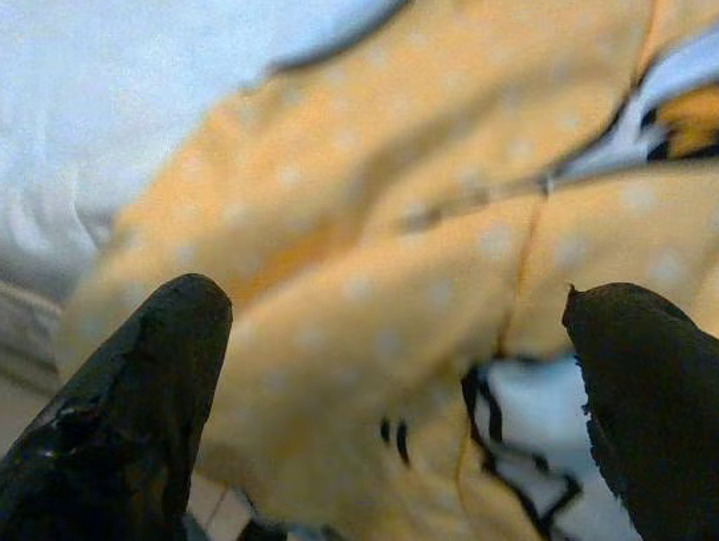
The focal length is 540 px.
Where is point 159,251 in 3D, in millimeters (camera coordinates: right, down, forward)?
(-81, -8, 217)

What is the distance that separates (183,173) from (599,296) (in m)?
0.204

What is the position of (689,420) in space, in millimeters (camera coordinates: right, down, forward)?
(42, 19, 68)

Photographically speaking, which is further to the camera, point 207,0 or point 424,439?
point 207,0

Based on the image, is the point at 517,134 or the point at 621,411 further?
the point at 517,134

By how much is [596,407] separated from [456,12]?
259 millimetres

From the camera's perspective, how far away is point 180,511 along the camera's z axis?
0.072 meters

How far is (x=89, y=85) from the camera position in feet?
1.179

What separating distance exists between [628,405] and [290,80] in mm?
256

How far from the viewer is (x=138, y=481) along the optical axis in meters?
0.063

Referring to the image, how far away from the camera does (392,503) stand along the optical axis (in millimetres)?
226

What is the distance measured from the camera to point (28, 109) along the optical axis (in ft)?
1.203

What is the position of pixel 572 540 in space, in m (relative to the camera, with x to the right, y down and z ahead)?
(0.081, 0.102, 0.204)

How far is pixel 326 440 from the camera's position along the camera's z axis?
0.730ft

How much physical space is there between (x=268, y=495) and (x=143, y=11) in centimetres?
35.2

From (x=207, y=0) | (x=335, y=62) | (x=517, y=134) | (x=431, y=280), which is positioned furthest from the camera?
(x=207, y=0)

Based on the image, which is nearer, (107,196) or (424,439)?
(424,439)

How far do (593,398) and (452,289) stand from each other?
3.69 inches

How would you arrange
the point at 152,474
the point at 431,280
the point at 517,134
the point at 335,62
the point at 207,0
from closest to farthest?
the point at 152,474 < the point at 431,280 < the point at 517,134 < the point at 335,62 < the point at 207,0

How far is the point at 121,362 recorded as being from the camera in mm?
68

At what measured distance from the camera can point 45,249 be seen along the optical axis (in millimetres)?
321

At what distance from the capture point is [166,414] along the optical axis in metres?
0.070

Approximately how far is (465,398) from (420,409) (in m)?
0.018
